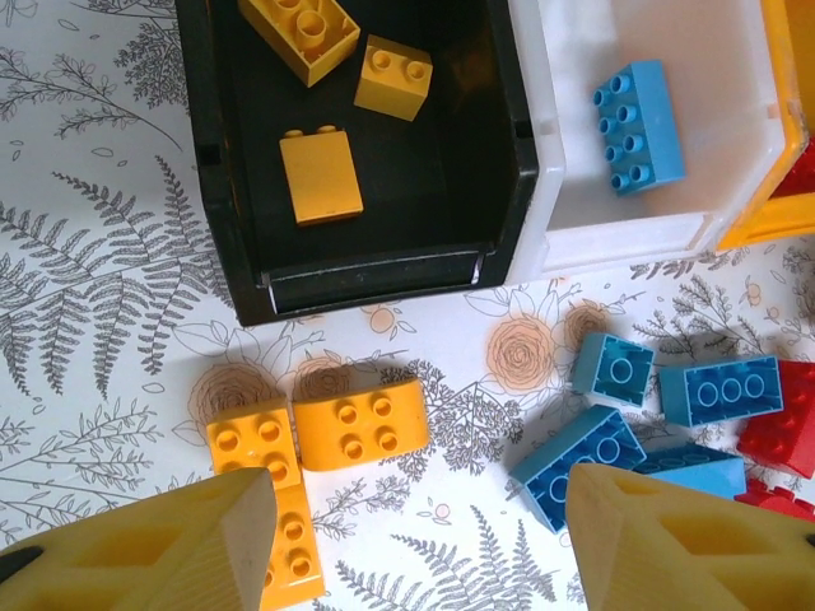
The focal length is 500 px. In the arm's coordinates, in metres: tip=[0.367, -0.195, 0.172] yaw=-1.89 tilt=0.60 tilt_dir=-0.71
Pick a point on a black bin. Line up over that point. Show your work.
Black bin: pixel (231, 191)
Where the gripper would land: (344, 411)
Gap right in the image ≈ -0.044 m
Gap up in the image ≈ 0.079 m
Image right, in the arm's axes = (cos(yaw), sin(yaw)) = (cos(-1.89), sin(-1.89)) = (-0.314, -0.949)
Image up, in the arm's axes = (-sin(yaw), cos(yaw)) = (0.949, -0.314)
Move = gap right · image right + gap up · image up = -0.044 · (-0.314, -0.949) + 0.079 · (0.949, -0.314) = (0.089, 0.017) m
New position = tip + move = (0.367, -0.195) + (0.089, 0.017) = (0.456, -0.178) m
Distance to move = √(0.089² + 0.017²) = 0.091 m
Lined up to begin with (within 0.02 m)? 0.091 ≥ 0.02, so no
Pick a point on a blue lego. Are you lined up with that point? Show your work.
Blue lego: pixel (637, 125)
Where the gripper would land: (344, 411)
Gap right in the image ≈ 0.151 m
Gap up in the image ≈ 0.143 m
Image right, in the arm's axes = (cos(yaw), sin(yaw)) = (cos(-1.89), sin(-1.89)) = (-0.314, -0.949)
Image up, in the arm's axes = (-sin(yaw), cos(yaw)) = (0.949, -0.314)
Move = gap right · image right + gap up · image up = 0.151 · (-0.314, -0.949) + 0.143 · (0.949, -0.314) = (0.088, -0.188) m
New position = tip + move = (0.367, -0.195) + (0.088, -0.188) = (0.455, -0.383) m
Distance to move = √(0.088² + (-0.188)²) = 0.208 m
Lined up (within 0.02 m)? 0.208 ≥ 0.02, so no
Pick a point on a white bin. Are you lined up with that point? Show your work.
White bin: pixel (713, 77)
Where the gripper would land: (344, 411)
Gap right in the image ≈ 0.172 m
Gap up in the image ≈ 0.156 m
Image right, in the arm's axes = (cos(yaw), sin(yaw)) = (cos(-1.89), sin(-1.89)) = (-0.314, -0.949)
Image up, in the arm's axes = (-sin(yaw), cos(yaw)) = (0.949, -0.314)
Move = gap right · image right + gap up · image up = 0.172 · (-0.314, -0.949) + 0.156 · (0.949, -0.314) = (0.094, -0.212) m
New position = tip + move = (0.367, -0.195) + (0.094, -0.212) = (0.461, -0.407) m
Distance to move = √(0.094² + (-0.212)²) = 0.232 m
Lined up (within 0.02 m)? 0.232 ≥ 0.02, so no
